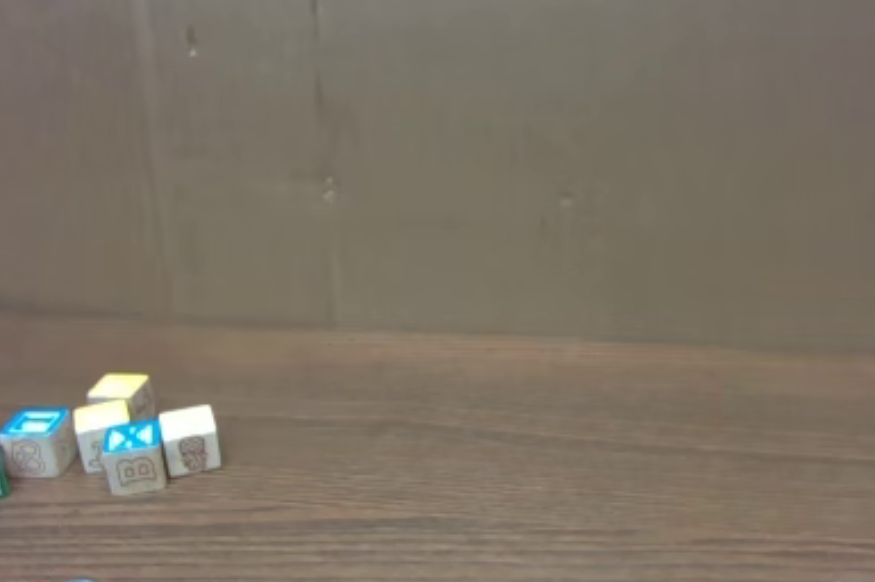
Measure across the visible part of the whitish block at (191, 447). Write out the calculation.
True span ~ 3.7 cm
Opposite edges: (184, 410), (196, 470)
Span in the image = sqrt((196 - 184)**2 + (470 - 410)**2) = 61 px
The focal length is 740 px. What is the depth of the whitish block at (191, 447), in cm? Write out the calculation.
Depth = focal length * true span / span in the image = 740 * 3.7 / 61 = 44.9 cm
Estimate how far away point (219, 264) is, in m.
0.634
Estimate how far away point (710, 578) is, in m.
0.368
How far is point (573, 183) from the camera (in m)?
0.569
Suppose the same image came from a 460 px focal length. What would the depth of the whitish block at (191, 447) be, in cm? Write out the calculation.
Depth = focal length * true span / span in the image = 460 * 3.7 / 61 = 27.9 cm
